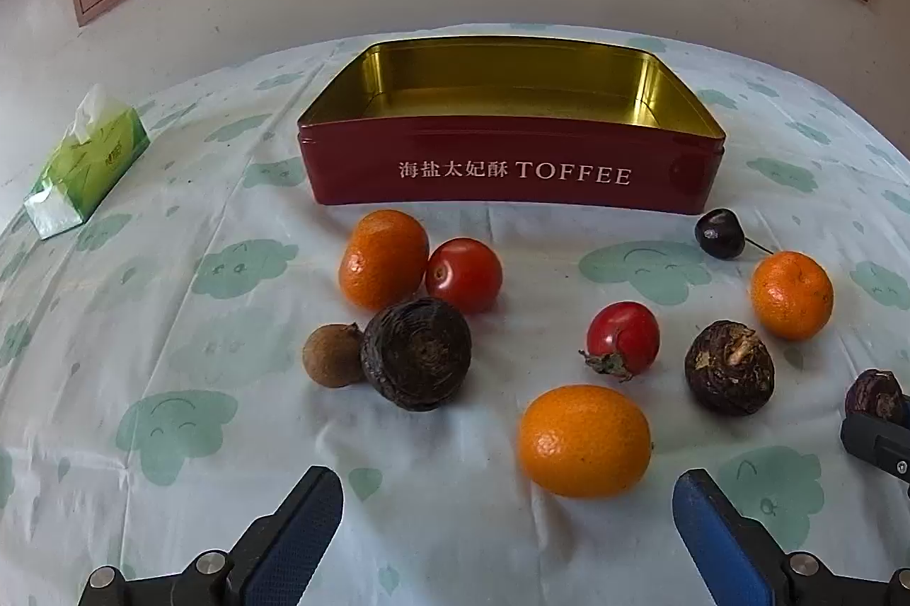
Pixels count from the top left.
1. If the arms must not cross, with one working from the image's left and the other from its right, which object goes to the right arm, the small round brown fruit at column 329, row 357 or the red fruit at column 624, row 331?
the red fruit
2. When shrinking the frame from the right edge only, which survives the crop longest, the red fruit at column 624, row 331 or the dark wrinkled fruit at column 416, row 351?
the dark wrinkled fruit
